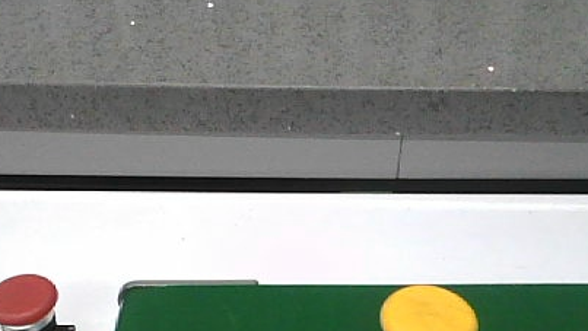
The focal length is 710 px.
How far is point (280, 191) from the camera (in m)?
0.601
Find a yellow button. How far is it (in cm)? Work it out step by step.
Position in the image: (429, 321)
Edges: (381, 321), (476, 321)
Size in the image = 476 − 381 = 95 px
True size ≈ 3.7 cm
Distance from the camera = focal length × true size ÷ size in the image = 710 × 3.7 ÷ 95 = 27.7 cm
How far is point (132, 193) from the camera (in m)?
0.592
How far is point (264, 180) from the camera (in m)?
0.597
